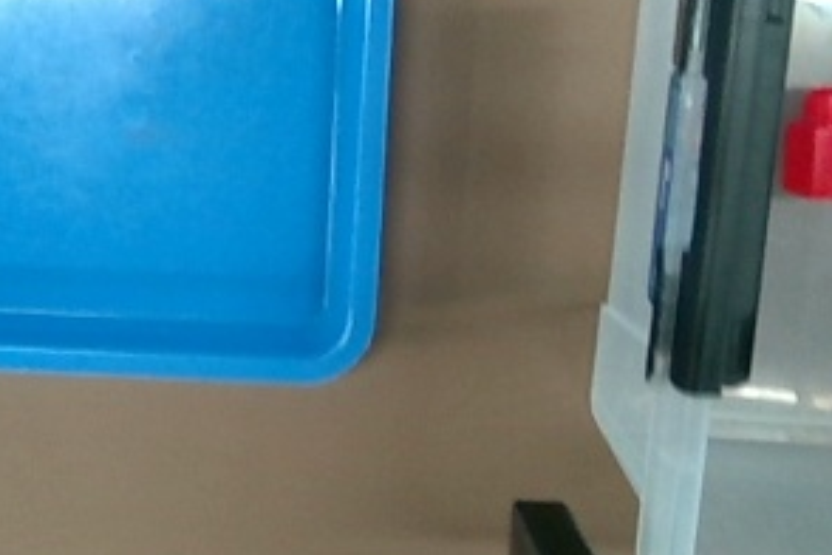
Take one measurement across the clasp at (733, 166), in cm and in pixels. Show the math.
True span ≈ 4.3 cm
Endpoints: (660, 157), (775, 172)
Span in pixels = √((775 - 660)² + (172 - 157)²) = 116 px
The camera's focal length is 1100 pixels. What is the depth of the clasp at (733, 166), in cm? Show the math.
Depth = focal length · true span / span in pixels = 1100 · 4.3 / 116 = 40.8 cm
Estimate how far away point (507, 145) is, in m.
0.592
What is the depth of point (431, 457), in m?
0.611
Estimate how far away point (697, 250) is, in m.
0.424
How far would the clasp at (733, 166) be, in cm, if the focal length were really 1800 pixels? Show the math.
Depth = focal length · true span / span in pixels = 1800 · 4.3 / 116 = 66.7 cm
